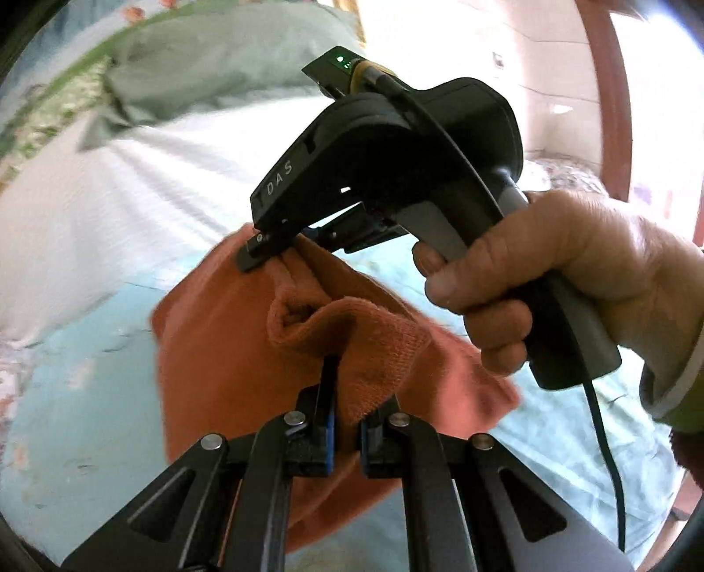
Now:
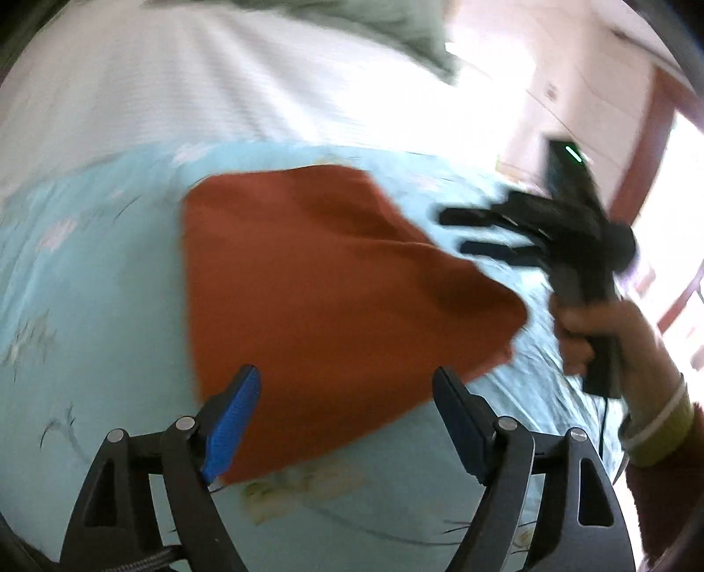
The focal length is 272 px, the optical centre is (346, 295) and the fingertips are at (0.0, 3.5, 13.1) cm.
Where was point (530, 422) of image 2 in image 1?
[555, 468]
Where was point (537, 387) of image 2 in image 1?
[562, 422]
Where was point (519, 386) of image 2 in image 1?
[537, 430]
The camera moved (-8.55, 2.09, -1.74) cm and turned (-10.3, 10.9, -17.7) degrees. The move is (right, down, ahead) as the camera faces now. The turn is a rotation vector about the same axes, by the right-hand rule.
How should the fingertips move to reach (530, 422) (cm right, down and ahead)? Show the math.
Match in image 1: (555, 468)
Lens distortion: too large to triangulate
Estimated depth ≈ 18.6 cm
Right of the camera ≈ 16.8 cm
Down from the camera ≈ 11.6 cm
Offset = (right, down, depth) - fingertips = (16.8, 11.6, 18.6) - (0.0, 3.5, 13.1) = (16.8, 8.1, 5.5) cm
Between the fingers? no
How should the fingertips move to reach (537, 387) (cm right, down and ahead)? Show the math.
Match in image 1: (562, 422)
Lens distortion: too large to triangulate
Estimated depth ≈ 21.0 cm
Right of the camera ≈ 18.9 cm
Down from the camera ≈ 9.2 cm
Offset = (right, down, depth) - fingertips = (18.9, 9.2, 21.0) - (0.0, 3.5, 13.1) = (18.9, 5.7, 7.9) cm
Between the fingers? no
